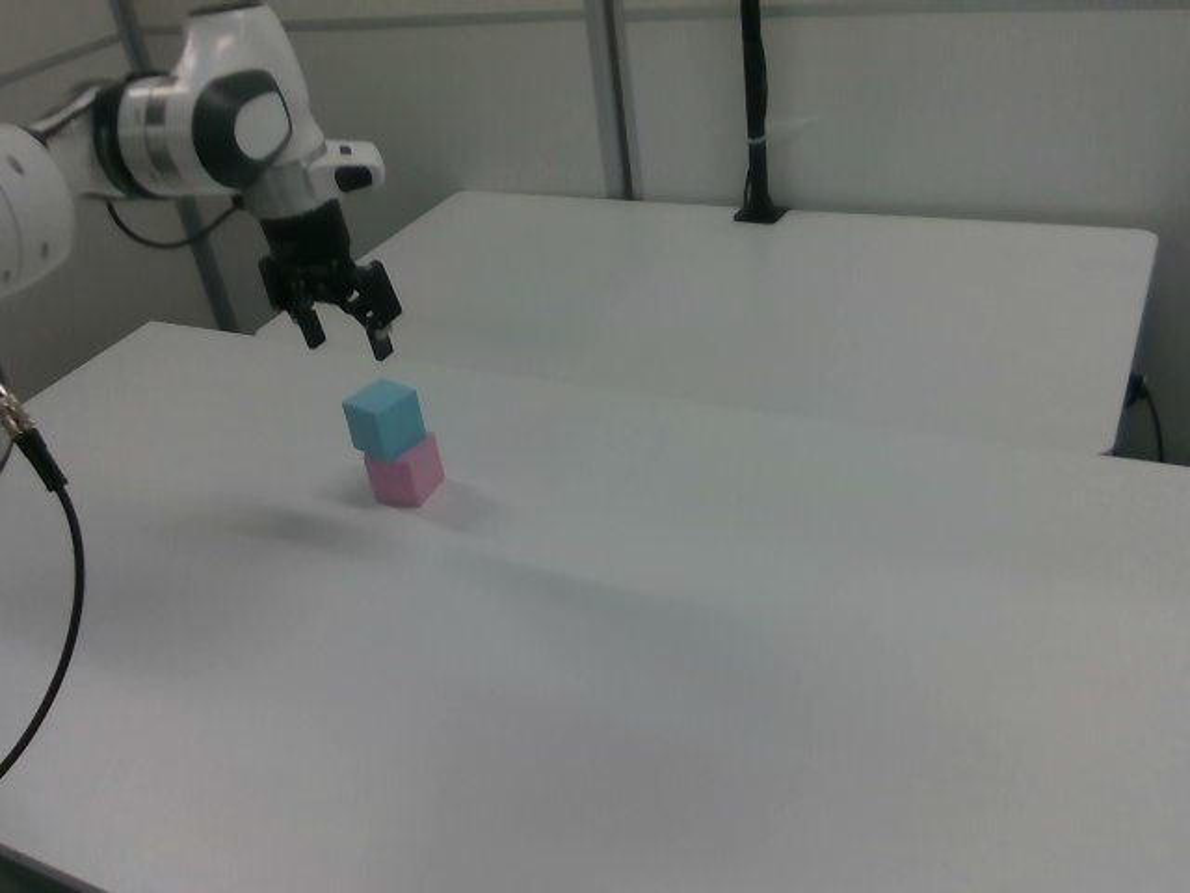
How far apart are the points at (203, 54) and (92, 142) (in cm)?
11.4
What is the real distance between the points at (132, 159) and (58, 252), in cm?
19.9
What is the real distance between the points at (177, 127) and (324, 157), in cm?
15.7
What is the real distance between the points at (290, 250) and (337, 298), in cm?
6.5
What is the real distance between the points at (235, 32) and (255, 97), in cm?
6.3
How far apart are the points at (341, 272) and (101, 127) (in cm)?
24.4
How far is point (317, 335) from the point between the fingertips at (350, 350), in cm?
4.5
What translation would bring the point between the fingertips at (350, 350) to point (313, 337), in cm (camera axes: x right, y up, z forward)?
-4.1, 1.4, 1.2
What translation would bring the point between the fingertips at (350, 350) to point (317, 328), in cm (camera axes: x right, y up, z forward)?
-3.8, 2.4, 1.5
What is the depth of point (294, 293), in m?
1.112
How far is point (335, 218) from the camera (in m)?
1.054
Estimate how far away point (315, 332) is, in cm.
116.5
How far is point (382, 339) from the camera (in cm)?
110.6
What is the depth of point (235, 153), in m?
0.898
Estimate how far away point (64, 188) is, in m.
0.733
